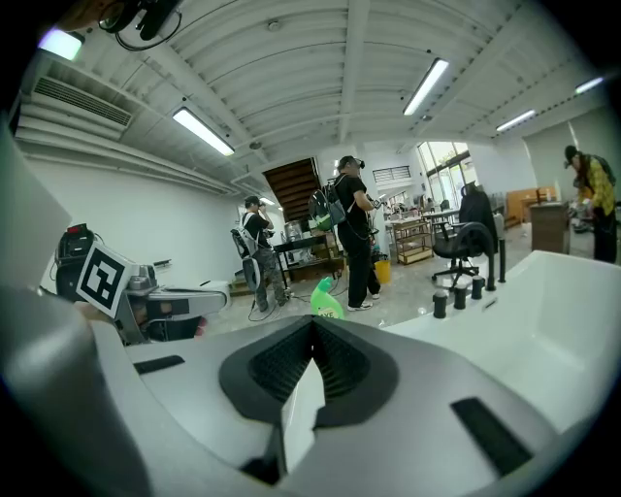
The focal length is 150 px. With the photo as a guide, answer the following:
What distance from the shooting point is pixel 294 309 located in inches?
71.41

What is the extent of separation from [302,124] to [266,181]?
1.959 m

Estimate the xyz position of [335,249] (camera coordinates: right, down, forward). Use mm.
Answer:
(472, 109, 3104)

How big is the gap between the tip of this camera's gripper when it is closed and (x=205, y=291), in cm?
13.9

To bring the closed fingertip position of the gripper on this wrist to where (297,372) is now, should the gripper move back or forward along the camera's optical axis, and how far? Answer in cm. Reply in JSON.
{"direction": "back", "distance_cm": 2.6}

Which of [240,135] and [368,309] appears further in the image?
[240,135]

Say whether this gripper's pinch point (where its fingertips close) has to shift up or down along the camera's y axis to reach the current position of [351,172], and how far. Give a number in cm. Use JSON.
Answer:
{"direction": "up", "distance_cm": 76.9}

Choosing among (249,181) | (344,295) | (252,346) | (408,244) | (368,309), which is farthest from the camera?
(249,181)

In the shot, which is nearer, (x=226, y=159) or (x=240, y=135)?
(x=240, y=135)

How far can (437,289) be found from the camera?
4.313ft

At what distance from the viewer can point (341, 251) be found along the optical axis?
3100 millimetres

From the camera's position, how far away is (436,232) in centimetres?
265.1

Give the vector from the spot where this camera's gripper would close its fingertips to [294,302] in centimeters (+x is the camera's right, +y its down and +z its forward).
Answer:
(-25.9, 77.0, 189.9)

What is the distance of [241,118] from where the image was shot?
5.442 feet

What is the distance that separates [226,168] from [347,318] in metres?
3.712

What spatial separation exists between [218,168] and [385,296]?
3930mm

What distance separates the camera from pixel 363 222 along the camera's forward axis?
1278mm

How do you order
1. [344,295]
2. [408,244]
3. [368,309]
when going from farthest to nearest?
[408,244] → [344,295] → [368,309]

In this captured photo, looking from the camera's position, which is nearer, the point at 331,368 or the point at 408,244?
the point at 331,368

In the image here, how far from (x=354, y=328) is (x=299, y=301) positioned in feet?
6.805

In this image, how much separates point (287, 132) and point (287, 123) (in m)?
0.266

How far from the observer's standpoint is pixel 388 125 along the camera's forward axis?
93.15 inches

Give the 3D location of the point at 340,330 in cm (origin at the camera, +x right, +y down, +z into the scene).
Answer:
(1.6, 5.2, 8.1)

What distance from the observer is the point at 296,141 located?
262.8 cm

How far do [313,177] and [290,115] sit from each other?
1.782m

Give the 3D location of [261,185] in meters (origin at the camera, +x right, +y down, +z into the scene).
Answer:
(-1.540, -1.760, 4.073)

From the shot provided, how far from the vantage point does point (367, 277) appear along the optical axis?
1411 millimetres
